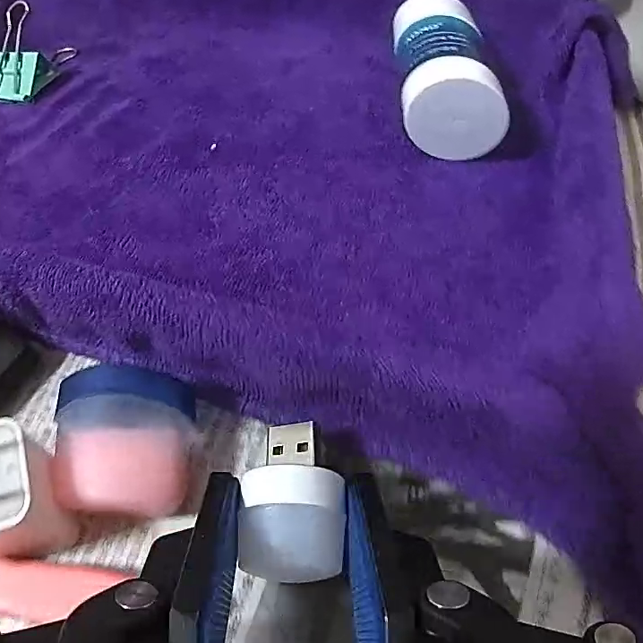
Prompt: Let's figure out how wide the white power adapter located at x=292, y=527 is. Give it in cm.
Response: 2.1 centimetres.

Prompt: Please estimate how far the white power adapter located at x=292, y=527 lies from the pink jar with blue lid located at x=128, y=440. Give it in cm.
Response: 4.3 centimetres.

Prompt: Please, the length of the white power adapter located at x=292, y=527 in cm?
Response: 3.5 centimetres.

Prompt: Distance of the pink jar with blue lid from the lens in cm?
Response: 12.2 centimetres.

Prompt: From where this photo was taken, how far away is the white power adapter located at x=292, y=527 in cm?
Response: 10.7 centimetres.

